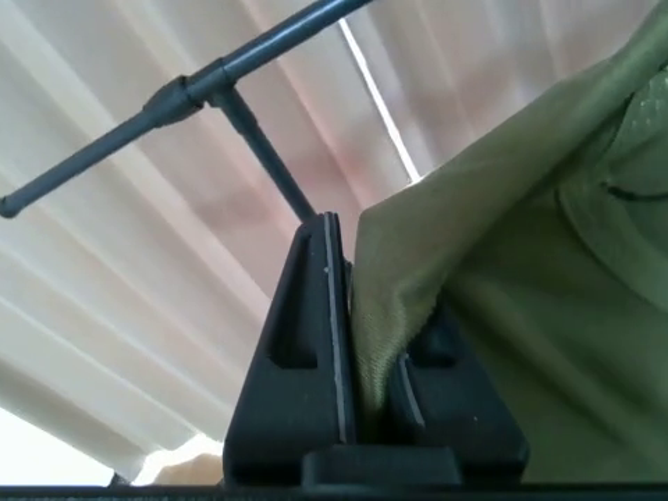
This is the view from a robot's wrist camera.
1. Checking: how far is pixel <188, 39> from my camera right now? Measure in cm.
~61.1 cm
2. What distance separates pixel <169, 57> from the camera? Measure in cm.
~62.5 cm
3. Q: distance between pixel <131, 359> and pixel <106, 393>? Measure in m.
~0.212 m
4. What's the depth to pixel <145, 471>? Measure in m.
~1.599 m
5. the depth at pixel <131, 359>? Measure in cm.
~111.5 cm
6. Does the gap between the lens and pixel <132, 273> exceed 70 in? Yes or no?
no
